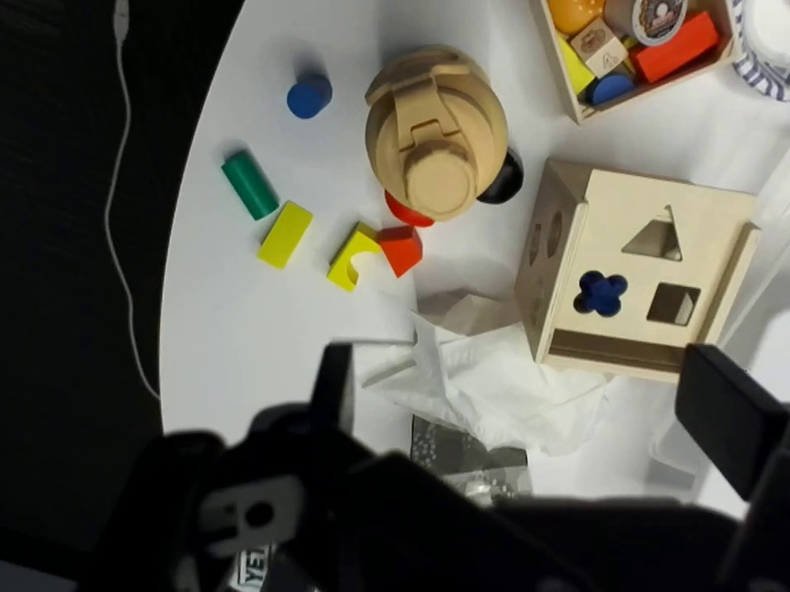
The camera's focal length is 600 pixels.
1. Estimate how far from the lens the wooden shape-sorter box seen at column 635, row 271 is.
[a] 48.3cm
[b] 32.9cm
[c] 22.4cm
[a] 48.3cm
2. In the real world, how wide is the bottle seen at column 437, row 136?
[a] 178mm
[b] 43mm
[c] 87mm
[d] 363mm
[c] 87mm
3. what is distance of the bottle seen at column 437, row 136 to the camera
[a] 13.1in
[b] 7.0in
[a] 13.1in
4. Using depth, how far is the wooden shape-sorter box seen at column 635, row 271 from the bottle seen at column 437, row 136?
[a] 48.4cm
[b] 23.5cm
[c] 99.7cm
[b] 23.5cm
